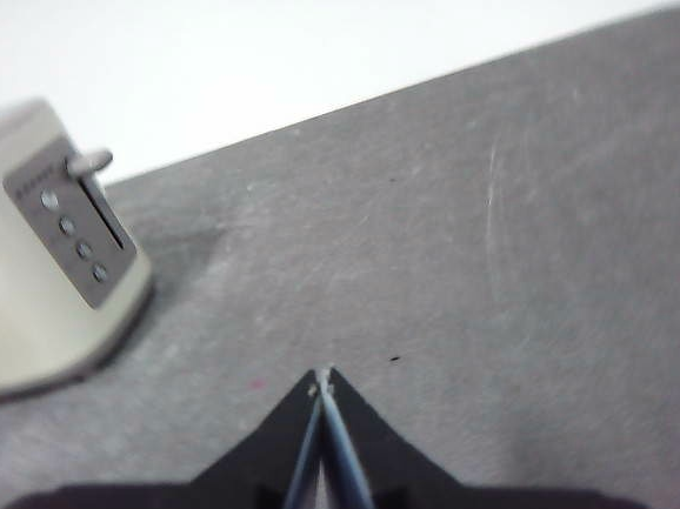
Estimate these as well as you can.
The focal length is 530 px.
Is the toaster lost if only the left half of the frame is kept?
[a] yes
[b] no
b
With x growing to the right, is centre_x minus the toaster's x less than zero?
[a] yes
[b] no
b
